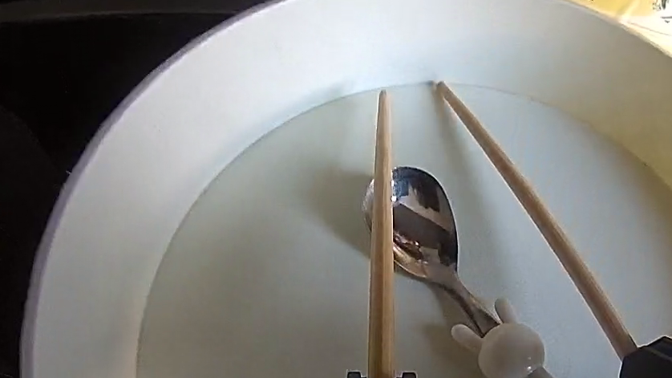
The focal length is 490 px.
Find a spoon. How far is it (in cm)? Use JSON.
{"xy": [511, 355], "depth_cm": 15.2}
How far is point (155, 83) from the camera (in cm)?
13.4
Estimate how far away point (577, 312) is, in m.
0.177
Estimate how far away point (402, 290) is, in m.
0.173
